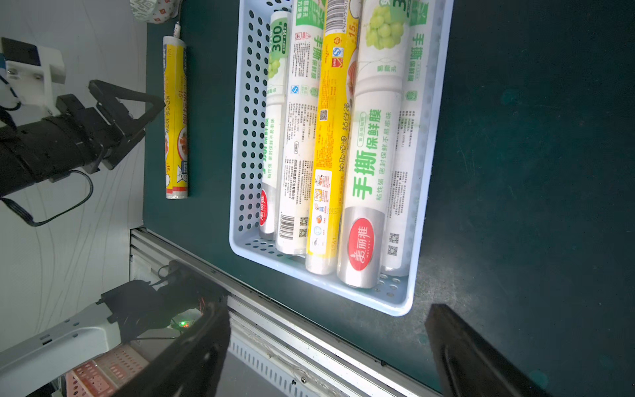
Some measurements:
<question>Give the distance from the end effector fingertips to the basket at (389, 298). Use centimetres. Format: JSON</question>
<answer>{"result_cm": 15.8}</answer>
